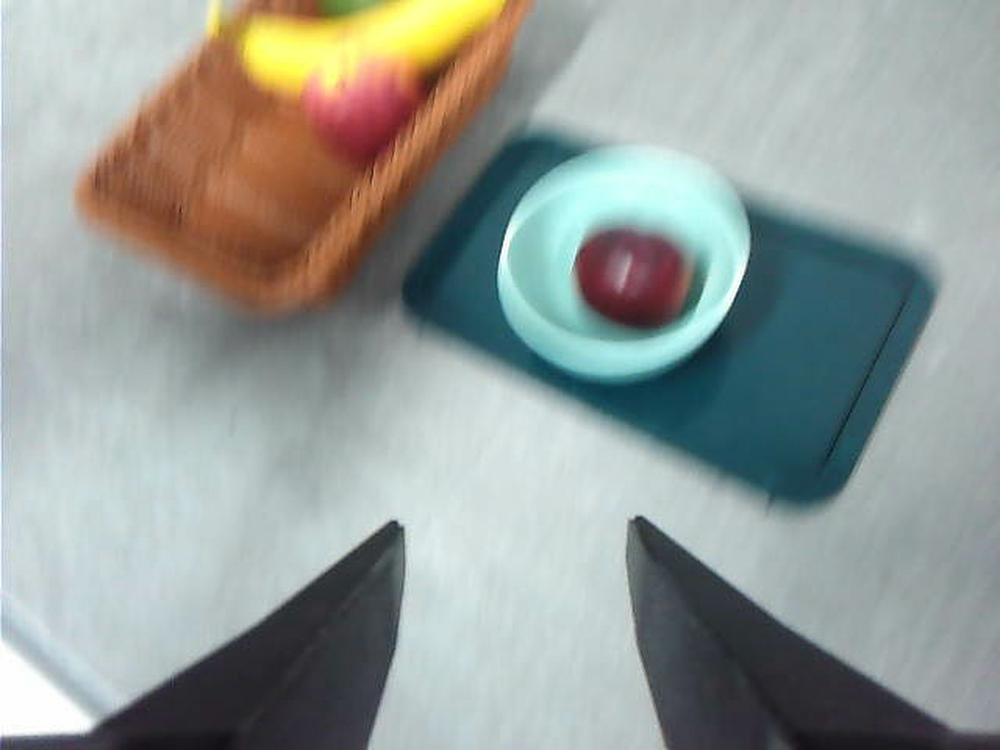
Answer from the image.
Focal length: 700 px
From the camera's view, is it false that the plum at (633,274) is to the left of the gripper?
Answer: yes
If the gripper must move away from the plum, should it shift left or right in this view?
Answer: left
